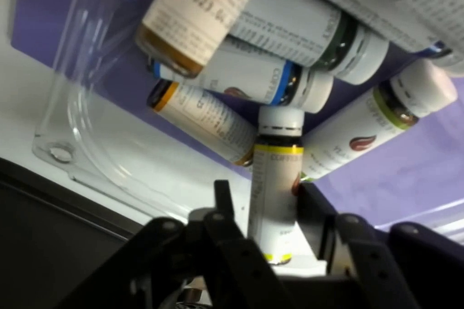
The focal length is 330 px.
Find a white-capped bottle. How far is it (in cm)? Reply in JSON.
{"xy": [418, 91], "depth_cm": 13.4}
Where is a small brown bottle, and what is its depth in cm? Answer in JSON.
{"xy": [183, 28], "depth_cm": 9.6}
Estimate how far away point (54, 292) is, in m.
0.281
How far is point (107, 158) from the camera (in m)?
0.246
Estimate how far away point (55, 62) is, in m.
0.186
